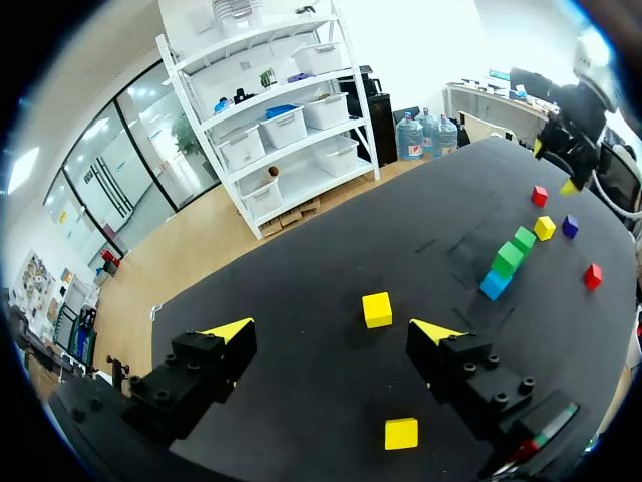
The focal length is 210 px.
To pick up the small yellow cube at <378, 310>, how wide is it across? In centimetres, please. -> 3.0 cm, roughly.
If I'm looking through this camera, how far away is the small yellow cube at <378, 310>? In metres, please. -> 0.219 m, roughly.
